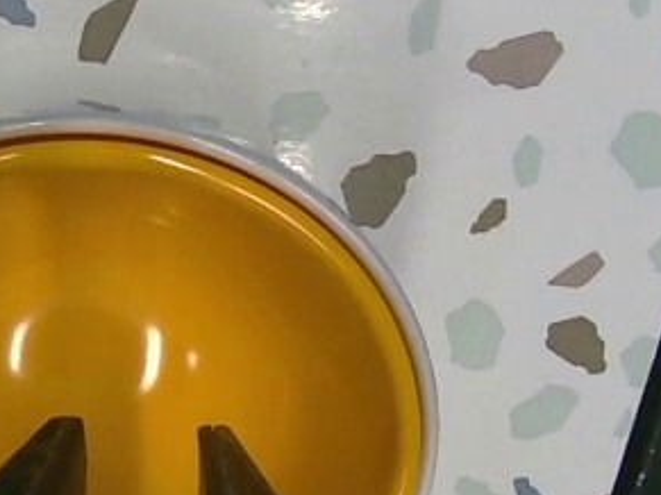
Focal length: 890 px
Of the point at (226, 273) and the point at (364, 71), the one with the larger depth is the point at (364, 71).
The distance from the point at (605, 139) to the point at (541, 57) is 2.6 cm.
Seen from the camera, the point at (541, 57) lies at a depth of 20.5 cm.
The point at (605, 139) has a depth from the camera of 21.6 cm.
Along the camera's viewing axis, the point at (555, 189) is 21.7 cm out.
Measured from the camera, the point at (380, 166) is 20.4 cm away.
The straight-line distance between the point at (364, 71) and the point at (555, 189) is 5.5 cm.
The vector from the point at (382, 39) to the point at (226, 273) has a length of 6.4 cm.
